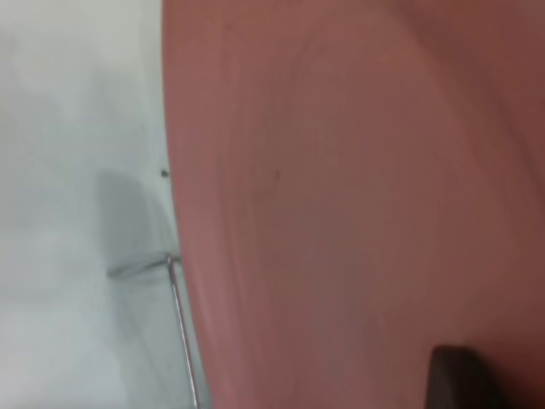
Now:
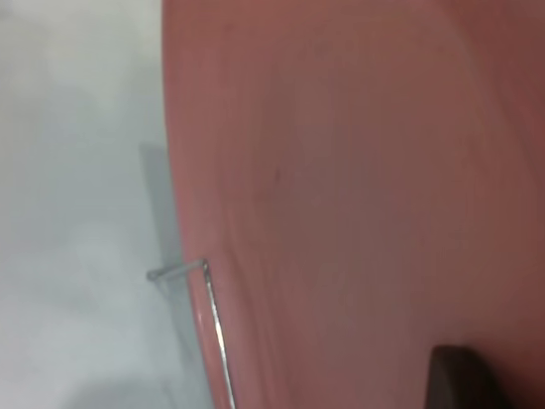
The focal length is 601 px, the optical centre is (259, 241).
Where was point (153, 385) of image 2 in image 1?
[110, 374]
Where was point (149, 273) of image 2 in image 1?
[108, 271]
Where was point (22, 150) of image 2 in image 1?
out of view
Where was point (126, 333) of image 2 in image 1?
[85, 326]
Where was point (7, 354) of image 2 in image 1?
out of view
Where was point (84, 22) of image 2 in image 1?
[49, 39]
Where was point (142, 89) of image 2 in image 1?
[102, 103]
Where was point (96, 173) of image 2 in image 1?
[59, 178]
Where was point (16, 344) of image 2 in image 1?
out of view
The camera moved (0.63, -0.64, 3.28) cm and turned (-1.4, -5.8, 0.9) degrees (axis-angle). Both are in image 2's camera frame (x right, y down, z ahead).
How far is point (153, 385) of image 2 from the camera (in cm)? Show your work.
In image 1: (110, 374)
Lens distortion: small
With the camera's turn undone = (110, 374) rotated by (1.4, 5.8, -0.9) degrees = (176, 358)
Disparity in y = 358 - 385 = -27 px
Pixels from centre = 358 - 241 = 117 px
Depth = (focal length * move down - pixels from centre * move ahead) / disparity = (601 * (-0.64) - 117 * 3.28) / (-27) = (-384.64 - 383.76) / (-27) = -768.4 / (-27) = 28.5 cm
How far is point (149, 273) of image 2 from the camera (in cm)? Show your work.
In image 1: (108, 271)
Lens distortion: small
With the camera's turn undone = (108, 271) rotated by (1.4, 5.8, -0.9) degrees = (172, 258)
Disparity in x = 172 - 149 = 23 px
Pixels from centre = 172 - 259 = -87 px
Depth = (focal length * move right - pixels from centre * move ahead) / disparity = (601 * 0.63 - (-87) * 3.28) / 23 = (378.63 - (-285.36)) / 23 = 663.99 / 23 = 28.9 cm
